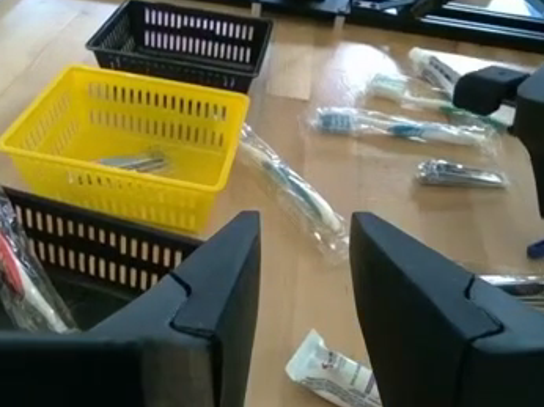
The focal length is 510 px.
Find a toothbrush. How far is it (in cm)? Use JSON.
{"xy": [11, 271], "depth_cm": 27.1}
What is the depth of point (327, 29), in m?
0.64
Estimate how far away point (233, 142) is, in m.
0.36
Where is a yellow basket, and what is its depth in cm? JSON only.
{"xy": [102, 115], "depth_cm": 42.6}
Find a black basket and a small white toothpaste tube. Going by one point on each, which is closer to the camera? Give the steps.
Black basket: at (194, 46), depth ≈ 53.4 cm
Small white toothpaste tube: at (323, 370), depth ≈ 27.5 cm
Comparison: 27.5 < 53.4
Closer: small white toothpaste tube
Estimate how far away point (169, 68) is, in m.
0.45
